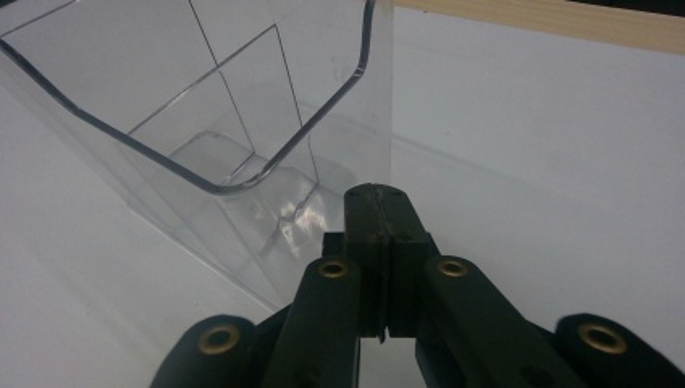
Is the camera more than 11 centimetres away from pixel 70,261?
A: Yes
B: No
A
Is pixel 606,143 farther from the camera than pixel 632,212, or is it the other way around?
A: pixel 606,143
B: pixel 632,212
A
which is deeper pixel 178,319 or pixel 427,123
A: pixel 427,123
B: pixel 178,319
A
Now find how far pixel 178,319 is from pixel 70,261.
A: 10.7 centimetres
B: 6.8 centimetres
B
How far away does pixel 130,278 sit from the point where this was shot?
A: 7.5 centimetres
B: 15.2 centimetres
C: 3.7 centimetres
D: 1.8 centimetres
B
